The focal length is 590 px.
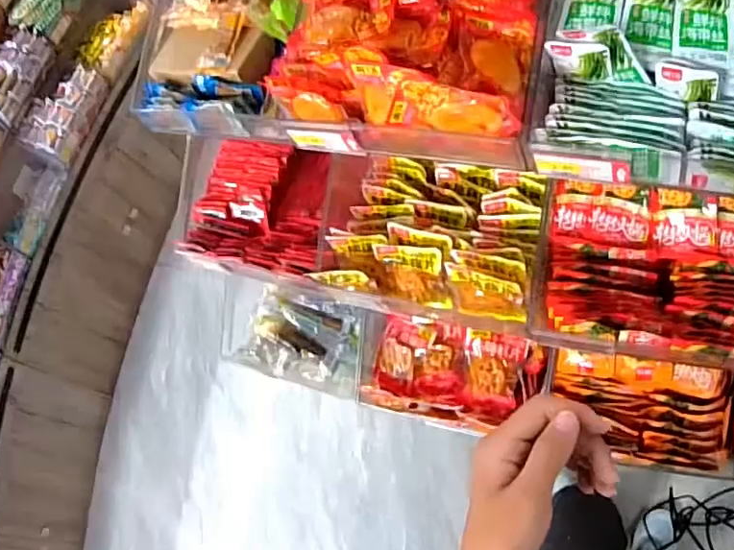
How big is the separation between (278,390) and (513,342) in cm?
114.5

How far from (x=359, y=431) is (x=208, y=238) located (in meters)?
0.91

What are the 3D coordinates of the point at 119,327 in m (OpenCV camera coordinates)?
(-0.999, 0.221, 2.206)

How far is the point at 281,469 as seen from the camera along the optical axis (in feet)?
5.83

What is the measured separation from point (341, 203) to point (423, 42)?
0.31m

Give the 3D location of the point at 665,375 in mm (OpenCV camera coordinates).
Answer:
(397, 145, 726)

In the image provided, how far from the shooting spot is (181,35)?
81.3cm

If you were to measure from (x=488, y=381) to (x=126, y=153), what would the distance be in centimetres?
170.1

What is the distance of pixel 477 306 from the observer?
0.74 meters

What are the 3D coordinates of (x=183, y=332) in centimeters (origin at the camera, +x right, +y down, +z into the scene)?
(-69.2, 21.5, 212.5)

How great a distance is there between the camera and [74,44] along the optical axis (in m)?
1.84

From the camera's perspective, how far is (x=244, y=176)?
0.97 meters

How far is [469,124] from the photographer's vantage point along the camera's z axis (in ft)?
1.84

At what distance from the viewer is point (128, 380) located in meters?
2.19

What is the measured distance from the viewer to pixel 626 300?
64.5cm

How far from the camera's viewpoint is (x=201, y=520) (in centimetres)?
184.5
